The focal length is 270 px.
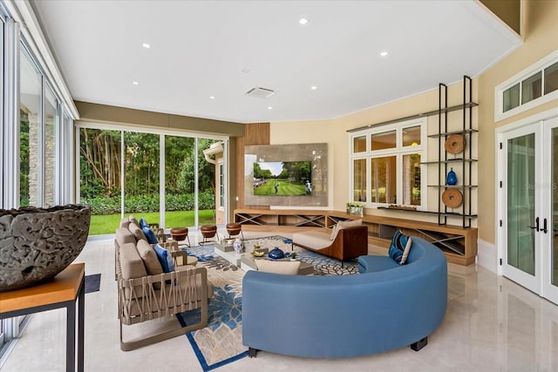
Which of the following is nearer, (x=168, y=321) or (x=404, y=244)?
(x=168, y=321)

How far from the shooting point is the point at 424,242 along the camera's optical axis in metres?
3.44

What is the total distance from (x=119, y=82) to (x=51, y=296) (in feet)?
17.3

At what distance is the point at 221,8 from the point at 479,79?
180 inches

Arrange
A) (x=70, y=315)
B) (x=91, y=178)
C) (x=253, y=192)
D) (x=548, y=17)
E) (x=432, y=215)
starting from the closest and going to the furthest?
(x=70, y=315), (x=548, y=17), (x=432, y=215), (x=91, y=178), (x=253, y=192)

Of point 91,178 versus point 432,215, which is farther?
point 91,178

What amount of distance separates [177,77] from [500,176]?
573 centimetres

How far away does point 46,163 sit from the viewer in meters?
4.41

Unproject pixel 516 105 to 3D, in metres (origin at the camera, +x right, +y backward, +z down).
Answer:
(3.51, -4.02, -1.19)

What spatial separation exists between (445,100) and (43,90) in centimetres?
685

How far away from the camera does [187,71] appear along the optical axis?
4.68 metres

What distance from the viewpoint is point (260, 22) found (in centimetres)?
324

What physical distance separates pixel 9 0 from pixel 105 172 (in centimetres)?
517

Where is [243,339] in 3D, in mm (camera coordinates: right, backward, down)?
(-301, -2314, 1307)

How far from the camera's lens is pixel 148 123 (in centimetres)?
711

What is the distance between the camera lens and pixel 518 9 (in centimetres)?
363

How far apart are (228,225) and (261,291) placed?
4232mm

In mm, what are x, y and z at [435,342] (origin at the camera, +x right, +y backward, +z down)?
(1455, -2527, 1460)

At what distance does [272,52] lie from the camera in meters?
4.00

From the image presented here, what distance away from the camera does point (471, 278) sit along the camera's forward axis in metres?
4.18

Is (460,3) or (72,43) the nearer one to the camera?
(460,3)

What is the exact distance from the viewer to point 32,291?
3.27 feet

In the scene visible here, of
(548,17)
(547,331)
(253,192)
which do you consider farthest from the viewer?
(253,192)
